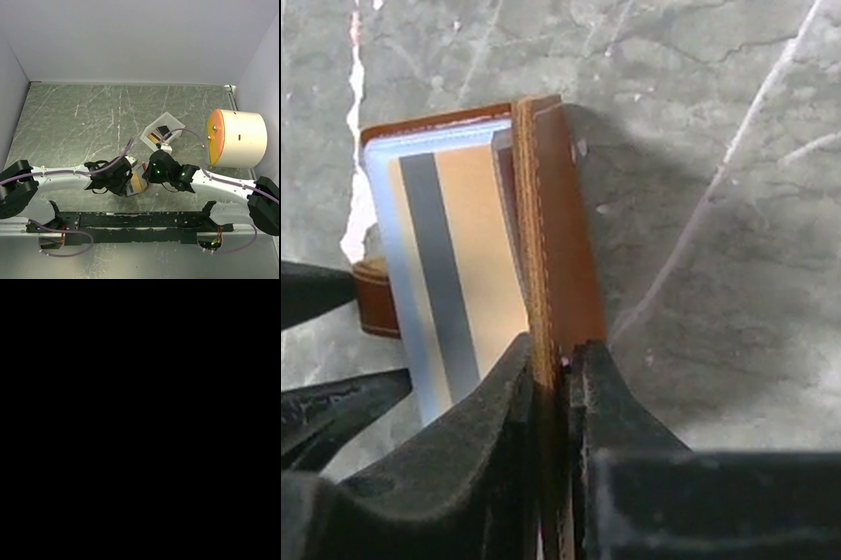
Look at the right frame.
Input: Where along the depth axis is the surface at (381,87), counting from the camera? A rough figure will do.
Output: about 9 inches
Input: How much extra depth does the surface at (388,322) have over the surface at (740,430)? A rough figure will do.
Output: about 2 inches
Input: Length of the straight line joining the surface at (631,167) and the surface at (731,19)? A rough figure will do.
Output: about 2 inches
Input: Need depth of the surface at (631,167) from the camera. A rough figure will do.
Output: about 8 inches
